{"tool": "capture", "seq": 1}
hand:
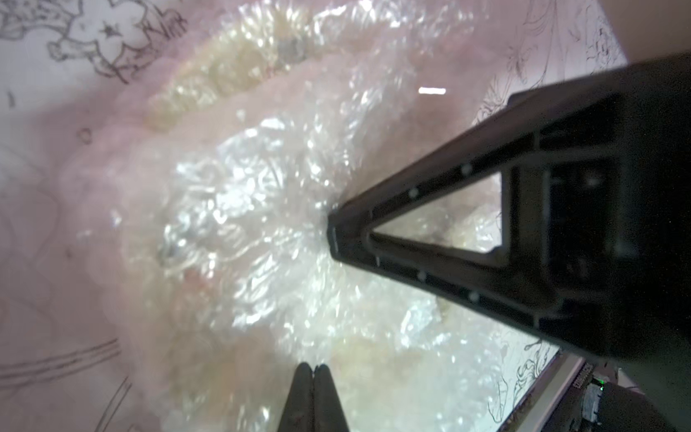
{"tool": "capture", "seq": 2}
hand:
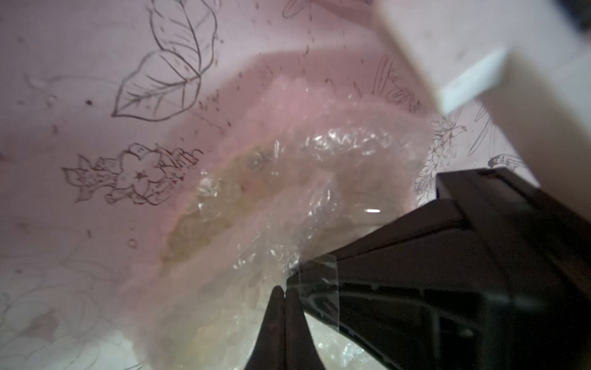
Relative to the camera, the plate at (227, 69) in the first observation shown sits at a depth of 9.1 centimeters.
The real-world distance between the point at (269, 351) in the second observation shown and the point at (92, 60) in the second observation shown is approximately 12.3 centimeters.
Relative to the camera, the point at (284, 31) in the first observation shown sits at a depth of 8.9 centimeters.
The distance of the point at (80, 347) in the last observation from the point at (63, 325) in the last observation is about 1.3 centimeters.
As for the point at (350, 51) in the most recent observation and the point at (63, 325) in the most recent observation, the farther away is the point at (350, 51) in the most recent observation.
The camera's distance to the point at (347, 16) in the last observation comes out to 12.9 centimeters.
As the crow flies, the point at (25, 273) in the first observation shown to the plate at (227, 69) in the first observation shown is 8.0 centimeters.
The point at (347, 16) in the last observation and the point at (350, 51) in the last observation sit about 1.9 centimeters from each other.
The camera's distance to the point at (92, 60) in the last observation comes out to 8.5 centimeters.
